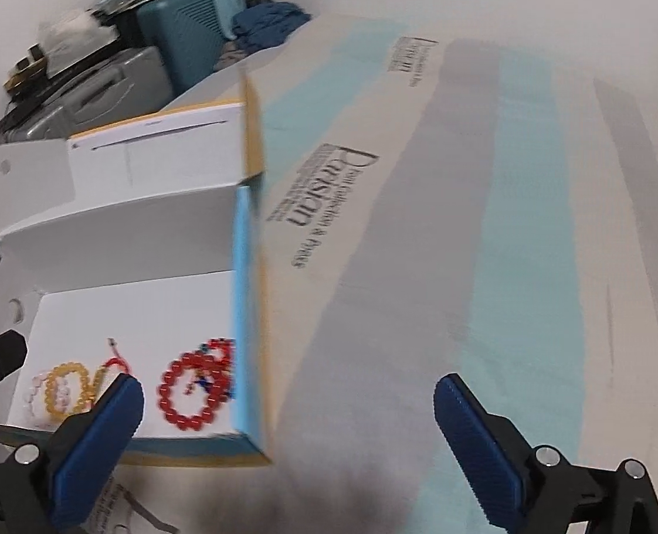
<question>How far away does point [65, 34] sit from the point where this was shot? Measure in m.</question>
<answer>0.541 m</answer>
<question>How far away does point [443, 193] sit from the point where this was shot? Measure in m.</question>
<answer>0.492 m</answer>
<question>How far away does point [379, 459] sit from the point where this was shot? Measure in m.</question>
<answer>0.275 m</answer>
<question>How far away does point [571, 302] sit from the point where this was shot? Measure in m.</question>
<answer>0.365 m</answer>
